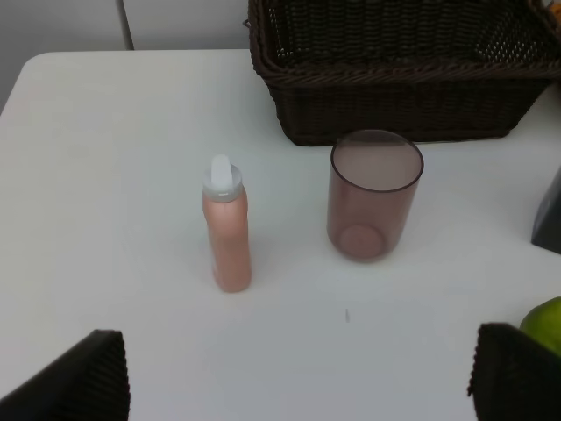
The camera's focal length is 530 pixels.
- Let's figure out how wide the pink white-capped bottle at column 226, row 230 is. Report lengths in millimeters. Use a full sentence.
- Width-wise, the pink white-capped bottle at column 226, row 230 comes in at 30 millimeters.
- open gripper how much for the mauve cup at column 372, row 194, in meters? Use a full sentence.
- The estimated width of the mauve cup at column 372, row 194 is 0.064 meters.
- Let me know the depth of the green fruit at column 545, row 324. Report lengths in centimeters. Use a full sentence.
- The distance between the lens and the green fruit at column 545, row 324 is 36.4 centimeters.
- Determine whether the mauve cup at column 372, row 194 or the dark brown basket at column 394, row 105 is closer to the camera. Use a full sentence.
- The mauve cup at column 372, row 194 and the dark brown basket at column 394, row 105 differ in depth, and the closer of them is the mauve cup.
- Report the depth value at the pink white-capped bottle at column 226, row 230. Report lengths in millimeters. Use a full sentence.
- Measured from the camera, the pink white-capped bottle at column 226, row 230 is 382 millimeters away.
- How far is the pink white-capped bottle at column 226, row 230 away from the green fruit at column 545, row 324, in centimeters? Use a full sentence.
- A string stretched from the pink white-capped bottle at column 226, row 230 to the green fruit at column 545, row 324 would measure 22.7 centimeters.
